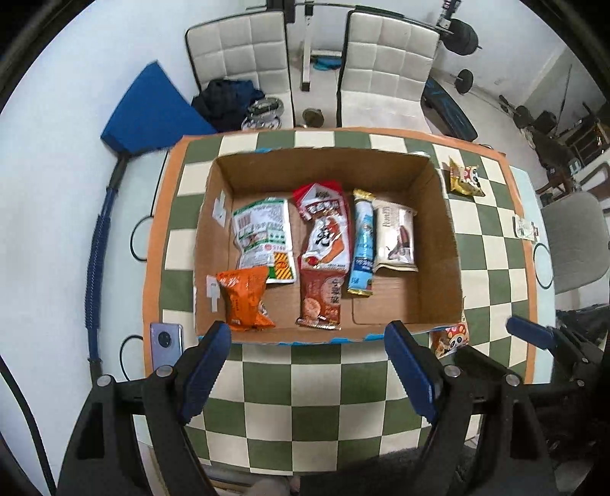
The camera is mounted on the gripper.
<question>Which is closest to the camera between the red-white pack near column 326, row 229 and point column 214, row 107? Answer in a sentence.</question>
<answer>The closer one is the red-white pack near column 326, row 229.</answer>
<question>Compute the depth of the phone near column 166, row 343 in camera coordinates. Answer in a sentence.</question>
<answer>It's 33.5 centimeters away.</answer>
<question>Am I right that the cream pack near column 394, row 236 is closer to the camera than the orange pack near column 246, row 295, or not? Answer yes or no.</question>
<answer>No</answer>
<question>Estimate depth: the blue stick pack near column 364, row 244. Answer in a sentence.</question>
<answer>It's about 34.9 centimeters away.</answer>
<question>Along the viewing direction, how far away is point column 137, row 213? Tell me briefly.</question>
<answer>39.9 centimeters, roughly.</answer>
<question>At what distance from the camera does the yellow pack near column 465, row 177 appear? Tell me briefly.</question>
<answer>Depth: 38.3 centimeters.</answer>
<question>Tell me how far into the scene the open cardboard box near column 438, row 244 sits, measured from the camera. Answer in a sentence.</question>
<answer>It's about 30.3 centimeters away.</answer>
